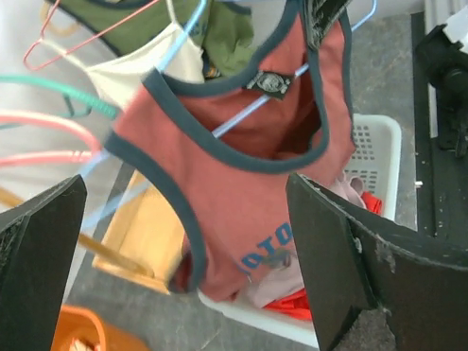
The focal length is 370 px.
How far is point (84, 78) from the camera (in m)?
0.965
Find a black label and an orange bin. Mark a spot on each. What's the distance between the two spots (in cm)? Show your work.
Black label: at (270, 83), depth ≈ 34.0 cm
Orange bin: at (123, 348), depth ≈ 58.3 cm
Offset in the image plane ≈ 42.4 cm
Depth offset = 58.3 - 34.0 = 24.3 cm
Total distance = √(offset in the image plane² + depth offset²) = √(42.4² + 24.3²) = 48.9 cm
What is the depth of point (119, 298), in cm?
77.9
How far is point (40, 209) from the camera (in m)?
0.107
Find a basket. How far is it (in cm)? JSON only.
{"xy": [377, 133], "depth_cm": 58.9}
